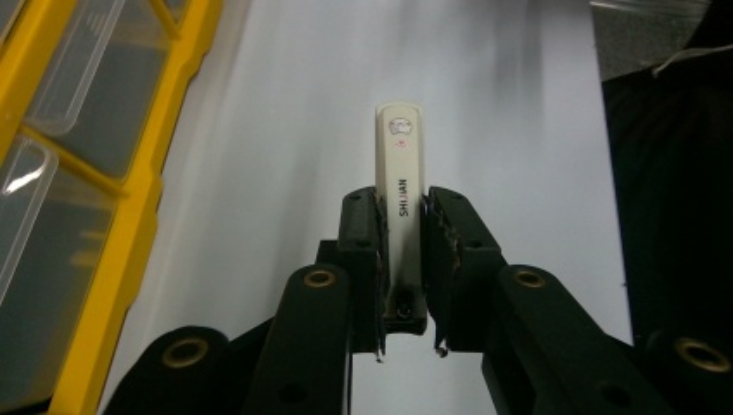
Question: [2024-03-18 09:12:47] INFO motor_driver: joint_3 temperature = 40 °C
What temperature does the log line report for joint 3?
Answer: The log reports 40 °C for joint 3.

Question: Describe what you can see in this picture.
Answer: A black two-fingered gripper holds a slim off-white object with dark lettering above a pale surface, with a yellow-framed container with clear compartments on the left.

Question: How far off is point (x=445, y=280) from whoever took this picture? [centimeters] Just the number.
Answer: 7.9

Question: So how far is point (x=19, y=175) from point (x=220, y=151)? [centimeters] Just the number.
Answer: 12.7

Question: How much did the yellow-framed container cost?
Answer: I can't tell its price from the photo.

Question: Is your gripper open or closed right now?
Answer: Closed around an object.

